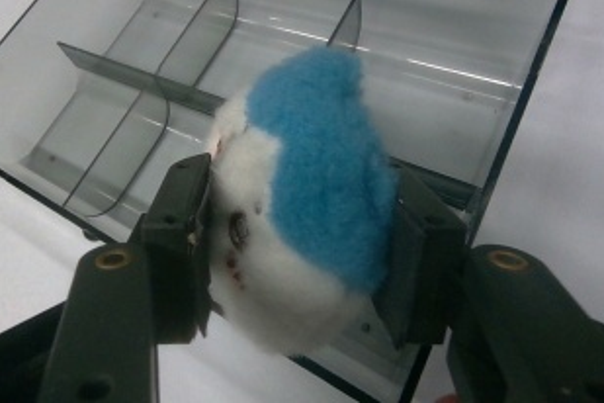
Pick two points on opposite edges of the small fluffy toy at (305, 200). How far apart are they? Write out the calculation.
Real span: about 3.6 cm
Opposite edges: (214, 202), (394, 200)
Span in pixels = sqrt((394 - 214)^2 + (202 - 200)^2) = 180 px
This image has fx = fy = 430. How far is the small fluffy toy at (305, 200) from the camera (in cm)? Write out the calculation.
Distance from the camera = focal length * real span / span in pixels = 430 * 3.6 / 180 = 8.6 cm
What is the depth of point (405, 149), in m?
0.15
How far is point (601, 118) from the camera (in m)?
0.14
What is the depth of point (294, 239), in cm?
8.0
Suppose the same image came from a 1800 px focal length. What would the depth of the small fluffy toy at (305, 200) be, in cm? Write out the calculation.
Distance from the camera = focal length * real span / span in pixels = 1800 * 3.6 / 180 = 36.0 cm
